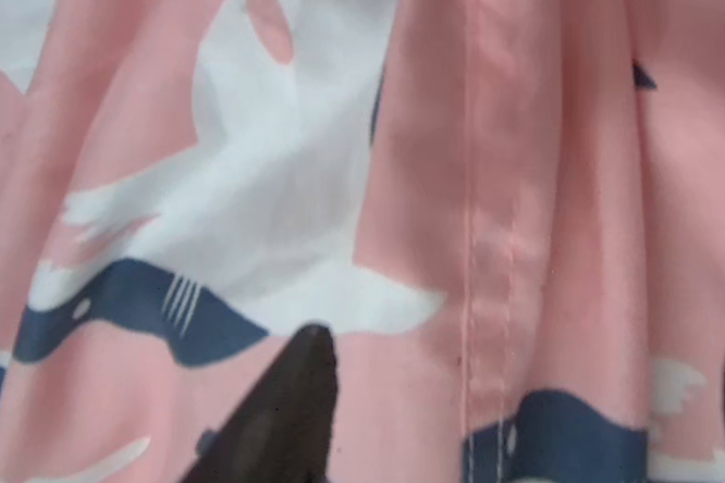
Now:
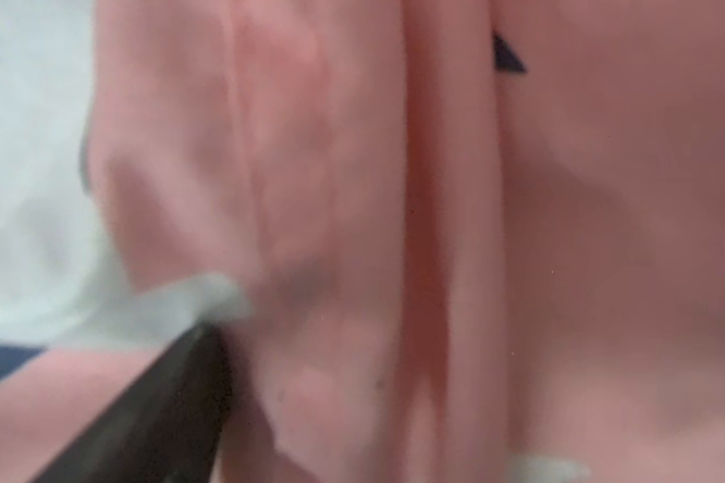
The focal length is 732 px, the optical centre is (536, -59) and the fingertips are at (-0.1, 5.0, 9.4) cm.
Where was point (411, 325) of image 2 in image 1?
[559, 253]
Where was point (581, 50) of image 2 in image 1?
[701, 65]
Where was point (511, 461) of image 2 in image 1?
[647, 362]
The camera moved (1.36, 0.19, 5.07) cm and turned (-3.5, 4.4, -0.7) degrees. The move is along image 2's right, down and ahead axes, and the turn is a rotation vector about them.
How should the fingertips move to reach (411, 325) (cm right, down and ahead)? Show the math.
Match in image 1: (559, 253)
Lens distortion: small
Without the rotation = (559, 253) rotated by (3.5, -4.4, 0.7) degrees = (499, 202)
Shift in y = 202 - 325 = -123 px
Pixels from centre = 202 - (-59) = 261 px
Depth = (focal length * move down - pixels from centre * move ahead) / shift = (732 * 0.19 - 261 * 5.07) / (-123) = (139.08 - 1323.27) / (-123) = -1184.19 / (-123) = 9.6 cm
Right of the camera: about -1.6 cm
Down from the camera: about 4.7 cm
From the fingertips = (right, down, depth) - fingertips = (-1.6, 4.7, 9.6) - (-0.1, 5.0, 9.4) = (-1.5, -0.3, 0.2) cm
Between the fingers? yes
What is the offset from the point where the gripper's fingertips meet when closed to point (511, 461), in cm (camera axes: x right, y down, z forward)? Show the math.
Match in image 1: (647, 362)
Lens distortion: small
Without the rotation = (647, 362) rotated by (3.5, -4.4, 0.7) degrees = (583, 302)
Shift in y = 302 - 461 = -159 px
Pixels from centre = 302 - (-59) = 361 px
Depth = (focal length * move down - pixels from centre * move ahead) / shift = (732 * 0.19 - 361 * 5.07) / (-159) = (139.08 - 1830.27) / (-159) = -1691.19 / (-159) = 10.6 cm
Right of the camera: about -0.4 cm
Down from the camera: about 7.0 cm
From the fingertips = (right, down, depth) - fingertips = (-0.4, 7.0, 10.6) - (-0.1, 5.0, 9.4) = (-0.3, 2.0, 1.2) cm
Between the fingers? no
